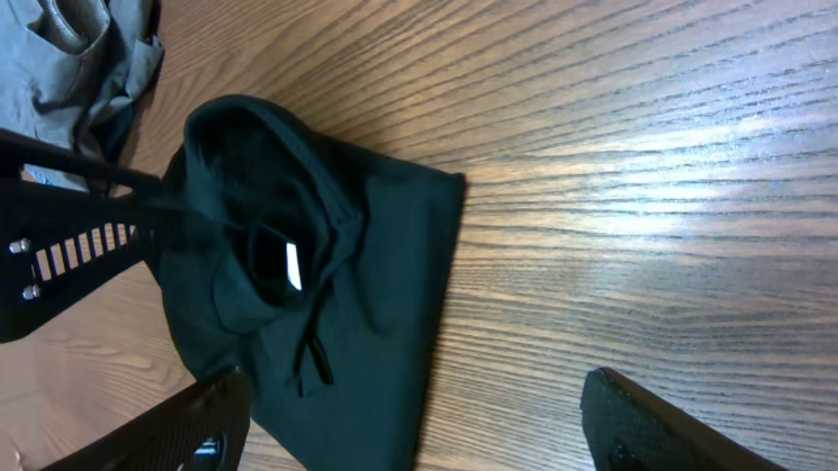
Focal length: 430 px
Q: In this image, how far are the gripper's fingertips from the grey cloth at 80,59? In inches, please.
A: 17.2 in
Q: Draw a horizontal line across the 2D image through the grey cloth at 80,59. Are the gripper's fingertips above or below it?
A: below
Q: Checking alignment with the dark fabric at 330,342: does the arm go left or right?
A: left
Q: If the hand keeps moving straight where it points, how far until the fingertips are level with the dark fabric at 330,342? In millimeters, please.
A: 140 mm
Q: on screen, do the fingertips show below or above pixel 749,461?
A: above
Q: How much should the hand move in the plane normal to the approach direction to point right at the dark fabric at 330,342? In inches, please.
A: left by 2.1 in, down by 3.9 in
